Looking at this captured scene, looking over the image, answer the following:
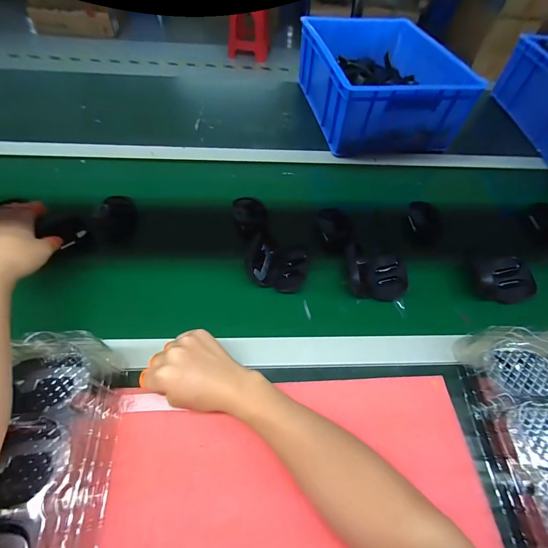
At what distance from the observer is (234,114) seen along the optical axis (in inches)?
29.14

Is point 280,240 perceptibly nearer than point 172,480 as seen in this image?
No

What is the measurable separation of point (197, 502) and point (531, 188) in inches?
38.14

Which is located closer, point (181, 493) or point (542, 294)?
point (181, 493)

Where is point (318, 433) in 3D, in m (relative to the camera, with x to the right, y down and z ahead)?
(0.046, 0.163, 0.305)

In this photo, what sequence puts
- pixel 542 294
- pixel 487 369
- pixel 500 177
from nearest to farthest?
pixel 487 369 < pixel 542 294 < pixel 500 177

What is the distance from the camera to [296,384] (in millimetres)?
383

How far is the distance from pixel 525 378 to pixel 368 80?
76.0cm

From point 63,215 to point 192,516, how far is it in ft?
1.62

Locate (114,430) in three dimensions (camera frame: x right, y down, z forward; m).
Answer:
(-0.181, 0.178, 0.341)

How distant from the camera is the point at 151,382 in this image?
1.008 feet

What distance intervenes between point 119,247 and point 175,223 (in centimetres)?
10.6

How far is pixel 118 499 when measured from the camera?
31.2 cm

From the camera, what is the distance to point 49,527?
243mm

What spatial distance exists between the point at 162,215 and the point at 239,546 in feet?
1.60

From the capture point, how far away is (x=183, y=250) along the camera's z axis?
0.57 m

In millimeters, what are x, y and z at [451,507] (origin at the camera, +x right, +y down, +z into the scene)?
(192, 253, 324)

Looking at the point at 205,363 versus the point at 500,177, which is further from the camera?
the point at 500,177

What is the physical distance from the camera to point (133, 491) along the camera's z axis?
317 mm

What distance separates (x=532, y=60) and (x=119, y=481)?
1.21 metres

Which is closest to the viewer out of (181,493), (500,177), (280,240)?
(181,493)

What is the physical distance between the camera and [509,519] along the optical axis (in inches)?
12.78

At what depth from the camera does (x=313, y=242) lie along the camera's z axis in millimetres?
518
